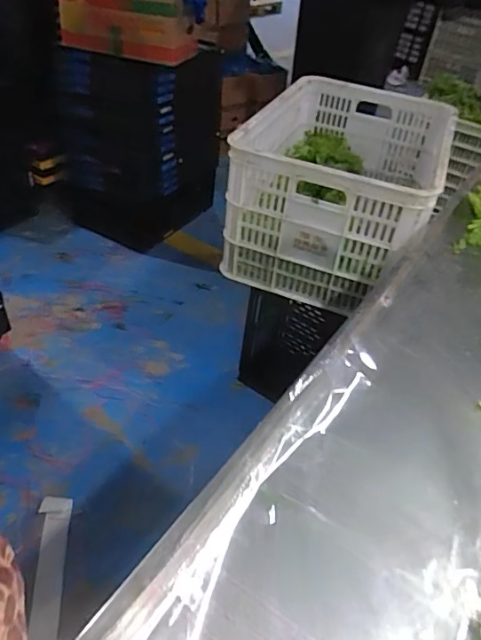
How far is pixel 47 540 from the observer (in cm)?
125.9

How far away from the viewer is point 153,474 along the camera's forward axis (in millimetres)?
1479

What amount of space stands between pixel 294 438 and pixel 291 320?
1.197 m

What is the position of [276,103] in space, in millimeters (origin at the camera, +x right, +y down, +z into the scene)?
(85, -515, 1188)

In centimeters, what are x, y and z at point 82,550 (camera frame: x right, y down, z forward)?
(-40.0, 58.2, 126.6)

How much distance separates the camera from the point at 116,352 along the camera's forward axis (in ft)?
5.761

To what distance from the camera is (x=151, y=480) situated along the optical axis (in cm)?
146.5

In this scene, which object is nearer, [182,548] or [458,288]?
[182,548]

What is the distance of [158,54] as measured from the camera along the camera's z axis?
1.709 meters

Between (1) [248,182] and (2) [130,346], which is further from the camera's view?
(2) [130,346]

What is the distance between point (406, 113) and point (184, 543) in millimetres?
1237

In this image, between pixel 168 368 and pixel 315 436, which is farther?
pixel 168 368

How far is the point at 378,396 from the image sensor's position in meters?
0.592

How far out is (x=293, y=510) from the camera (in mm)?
480

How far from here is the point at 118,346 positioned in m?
1.778

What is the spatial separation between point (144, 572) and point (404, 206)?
738 millimetres

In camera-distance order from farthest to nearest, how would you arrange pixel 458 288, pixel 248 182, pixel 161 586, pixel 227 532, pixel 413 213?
pixel 248 182 → pixel 413 213 → pixel 458 288 → pixel 227 532 → pixel 161 586

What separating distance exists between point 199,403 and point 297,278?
28.54 inches

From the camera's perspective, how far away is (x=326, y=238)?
101.3cm

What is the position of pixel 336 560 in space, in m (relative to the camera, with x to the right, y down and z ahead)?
(0.087, 0.217, 0.450)

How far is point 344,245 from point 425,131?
55.8 cm

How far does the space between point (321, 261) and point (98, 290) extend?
1210 millimetres

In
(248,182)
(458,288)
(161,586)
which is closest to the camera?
(161,586)
